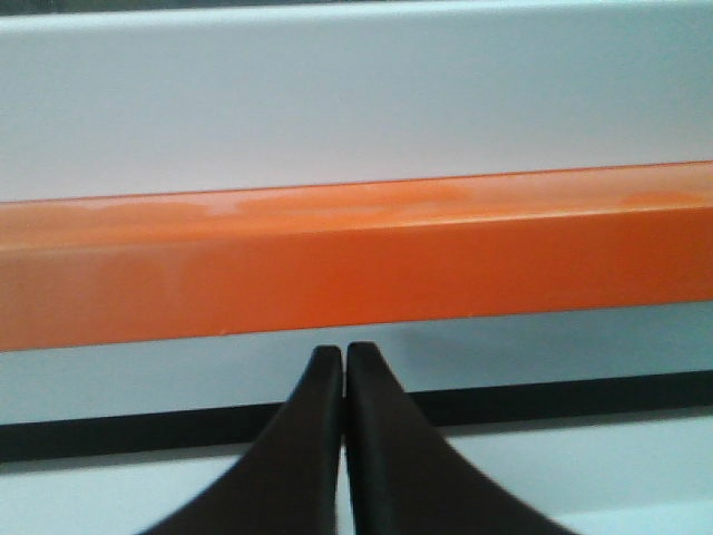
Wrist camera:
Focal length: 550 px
Relative to the camera, the spot at [599, 391] is deeper than the spot at [175, 133] by 4.9 cm.
Looking at the spot at [508, 219] and the spot at [525, 366], the camera sits closer to the spot at [508, 219].
Between the spot at [615, 210] and the spot at [279, 515], the one more in the foreground is the spot at [279, 515].
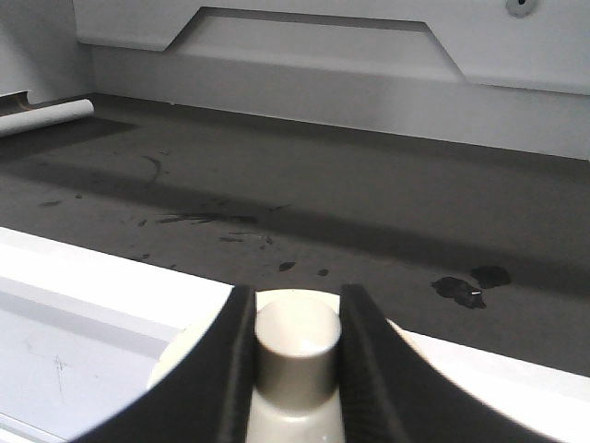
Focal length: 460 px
Relative to the camera, the spot at [562, 89] is deeper than the spot at [403, 307] by 46.7 cm.
Looking at the spot at [75, 50] and the spot at [393, 192], the camera sits closer to the spot at [393, 192].
Between the spot at [543, 404] and the spot at [228, 354], the one more in the foreground is the spot at [228, 354].
